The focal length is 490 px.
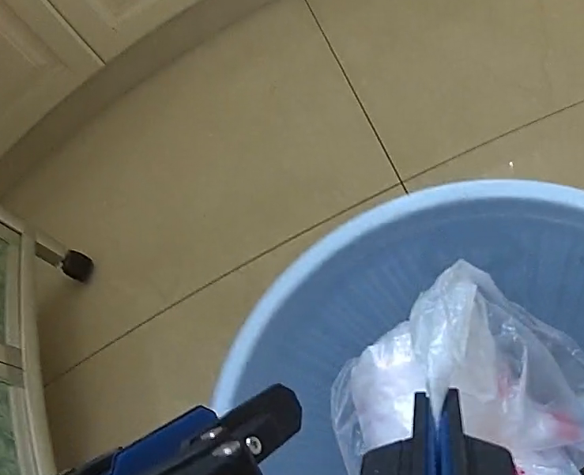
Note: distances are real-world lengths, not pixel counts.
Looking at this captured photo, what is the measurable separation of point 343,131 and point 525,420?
1.628 ft

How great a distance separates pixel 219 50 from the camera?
2.535ft

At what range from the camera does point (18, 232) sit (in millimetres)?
580

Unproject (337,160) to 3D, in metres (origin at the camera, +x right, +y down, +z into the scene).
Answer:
(0.052, -0.091, 0.568)

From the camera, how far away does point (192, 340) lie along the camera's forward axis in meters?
0.551

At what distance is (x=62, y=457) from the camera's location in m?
0.582

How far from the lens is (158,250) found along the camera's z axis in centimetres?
63.5

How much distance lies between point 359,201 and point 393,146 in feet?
0.254

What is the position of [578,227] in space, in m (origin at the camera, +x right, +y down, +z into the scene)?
(0.120, -0.006, 0.180)

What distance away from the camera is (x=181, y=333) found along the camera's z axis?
562mm

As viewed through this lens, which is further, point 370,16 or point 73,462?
point 370,16

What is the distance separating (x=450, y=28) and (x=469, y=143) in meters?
0.203

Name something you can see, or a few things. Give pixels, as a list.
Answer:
- crumpled clear plastic bag (503,380)

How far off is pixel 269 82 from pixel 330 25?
0.421 feet

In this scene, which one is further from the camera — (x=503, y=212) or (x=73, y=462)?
(x=73, y=462)

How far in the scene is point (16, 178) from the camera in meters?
0.905

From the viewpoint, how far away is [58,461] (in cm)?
58.3

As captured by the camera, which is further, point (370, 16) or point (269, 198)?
point (370, 16)
